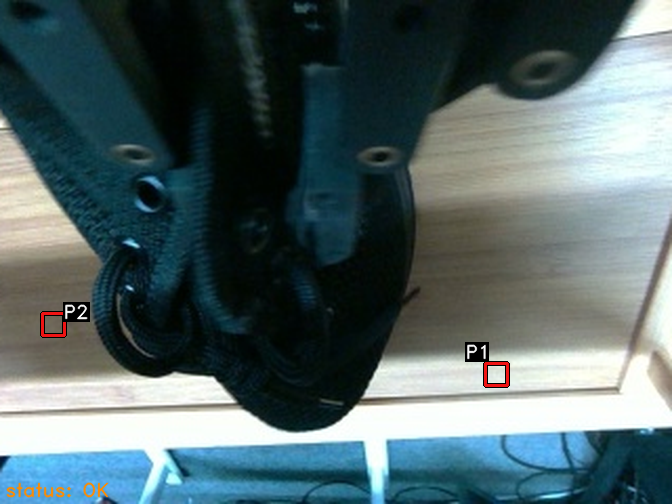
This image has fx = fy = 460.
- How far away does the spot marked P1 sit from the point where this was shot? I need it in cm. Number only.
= 25.6
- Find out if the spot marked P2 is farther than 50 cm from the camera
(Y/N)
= N
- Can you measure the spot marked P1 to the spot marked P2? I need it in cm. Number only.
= 25.1
